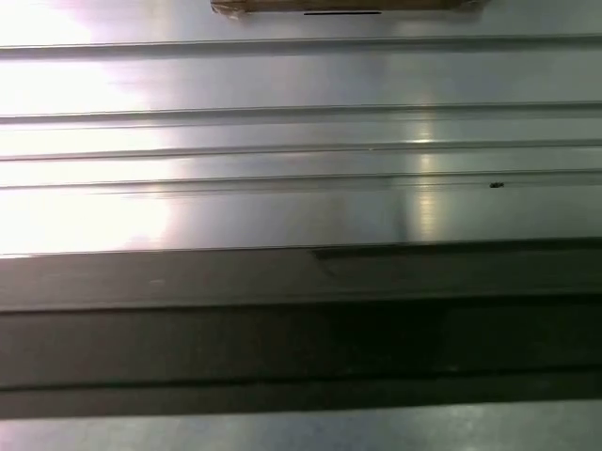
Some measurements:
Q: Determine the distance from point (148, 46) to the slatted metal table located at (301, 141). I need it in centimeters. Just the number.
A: 10.4
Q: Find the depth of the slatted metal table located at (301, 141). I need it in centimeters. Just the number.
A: 22.0
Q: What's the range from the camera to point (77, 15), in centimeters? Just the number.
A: 21.2
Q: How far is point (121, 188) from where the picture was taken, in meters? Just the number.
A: 0.221
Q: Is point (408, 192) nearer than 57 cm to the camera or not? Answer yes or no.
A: Yes
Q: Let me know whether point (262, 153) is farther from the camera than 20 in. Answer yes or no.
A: No
